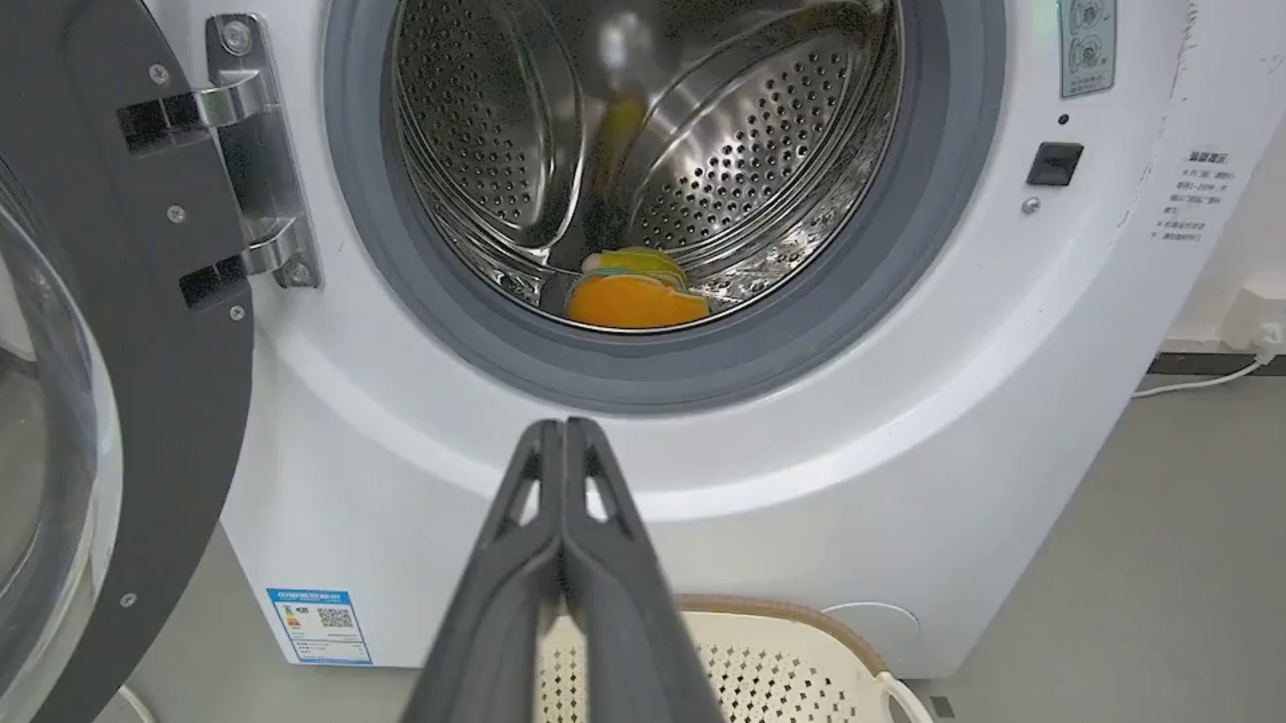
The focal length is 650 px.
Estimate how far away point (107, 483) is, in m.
0.23
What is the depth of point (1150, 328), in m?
0.36
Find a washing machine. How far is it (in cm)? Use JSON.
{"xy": [184, 195], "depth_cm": 29.1}
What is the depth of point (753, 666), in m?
0.53
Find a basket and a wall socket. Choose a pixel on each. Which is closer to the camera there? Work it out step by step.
Basket: pixel (806, 688), depth ≈ 52.3 cm
Wall socket: pixel (1269, 302), depth ≈ 91.1 cm
Comparison: 52.3 < 91.1
Closer: basket
